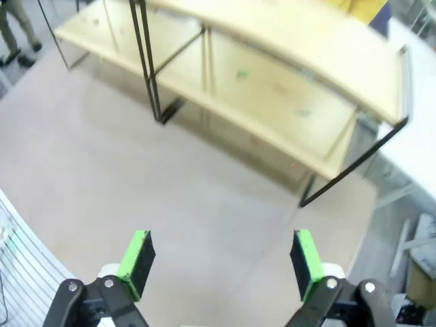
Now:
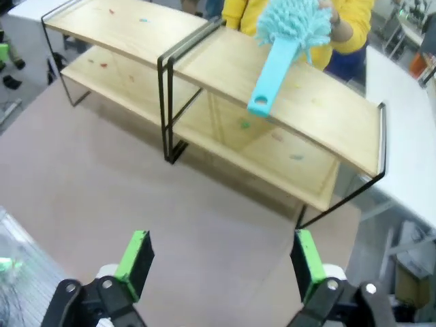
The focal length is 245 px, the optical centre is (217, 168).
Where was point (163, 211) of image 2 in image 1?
[148, 174]
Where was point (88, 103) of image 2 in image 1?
[84, 67]
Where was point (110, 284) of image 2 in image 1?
on the gripper
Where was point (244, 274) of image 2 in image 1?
[235, 252]
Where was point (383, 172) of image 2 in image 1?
[406, 118]
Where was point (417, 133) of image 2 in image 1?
out of view
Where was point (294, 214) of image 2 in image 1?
[299, 187]
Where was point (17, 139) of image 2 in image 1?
[10, 104]
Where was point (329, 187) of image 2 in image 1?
[341, 151]
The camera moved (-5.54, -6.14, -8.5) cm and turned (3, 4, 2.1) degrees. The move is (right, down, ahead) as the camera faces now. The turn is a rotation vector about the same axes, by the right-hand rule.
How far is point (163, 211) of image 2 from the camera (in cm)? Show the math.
In image 1: (148, 174)
Lens distortion: small
Without the rotation = (148, 174) rotated by (-3, -4, -2.1) degrees = (129, 190)
Parallax in x = 129 − 163 = -34 px
Pixels from centre = 129 − 217 = -88 px
Depth = (focal length × move right − pixels from centre × move ahead) / parallax = (245 × (-5.54) − (-88) × (-8.5)) / (-34) = (-1357.3 − 748) / (-34) = -2105.3 / (-34) = 61.9 cm
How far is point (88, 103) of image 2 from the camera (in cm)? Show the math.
In image 1: (84, 67)
Lens distortion: too large to triangulate
Depth by eye ≈ 73.7 cm
